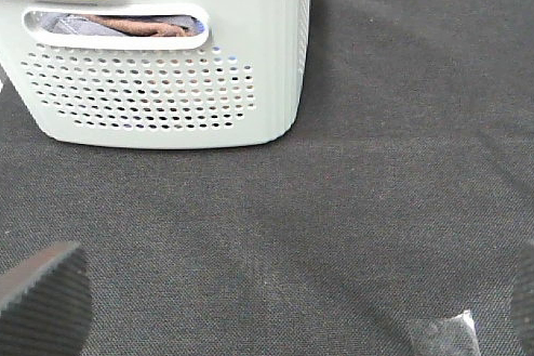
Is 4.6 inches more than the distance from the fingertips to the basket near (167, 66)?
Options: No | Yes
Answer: No
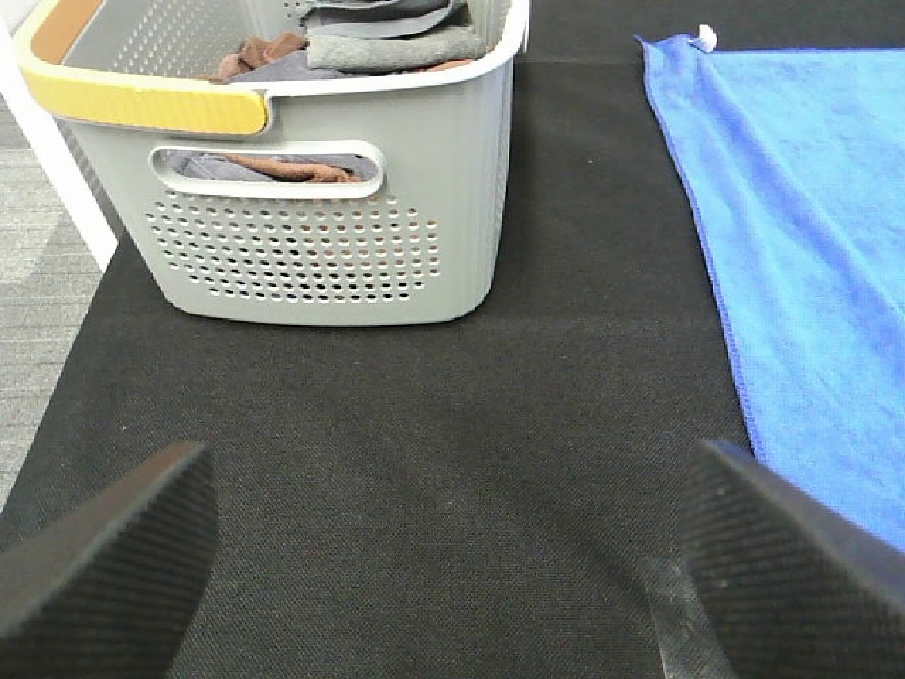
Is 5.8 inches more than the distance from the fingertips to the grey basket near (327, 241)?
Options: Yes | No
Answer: No
